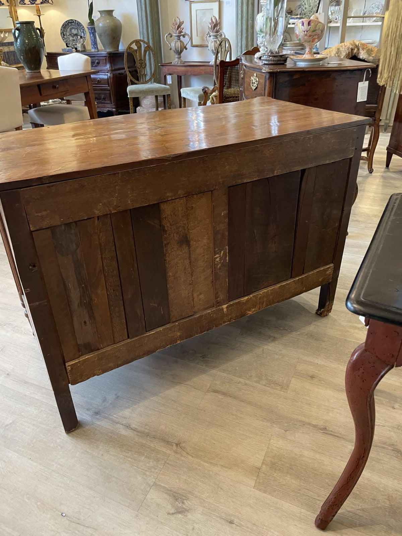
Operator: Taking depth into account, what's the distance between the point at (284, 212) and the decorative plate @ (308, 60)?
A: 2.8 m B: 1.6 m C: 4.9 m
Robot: B
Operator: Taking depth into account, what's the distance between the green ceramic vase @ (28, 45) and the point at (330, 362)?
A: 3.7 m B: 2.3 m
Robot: A
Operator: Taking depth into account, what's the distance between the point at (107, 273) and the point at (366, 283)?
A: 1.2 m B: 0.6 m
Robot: A
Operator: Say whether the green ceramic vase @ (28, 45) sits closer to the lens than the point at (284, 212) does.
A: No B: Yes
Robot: A
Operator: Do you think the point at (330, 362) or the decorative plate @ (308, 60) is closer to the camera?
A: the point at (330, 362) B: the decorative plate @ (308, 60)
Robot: A
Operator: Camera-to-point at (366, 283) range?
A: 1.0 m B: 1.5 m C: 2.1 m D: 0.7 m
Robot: C
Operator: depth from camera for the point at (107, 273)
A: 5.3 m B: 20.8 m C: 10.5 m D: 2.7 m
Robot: D
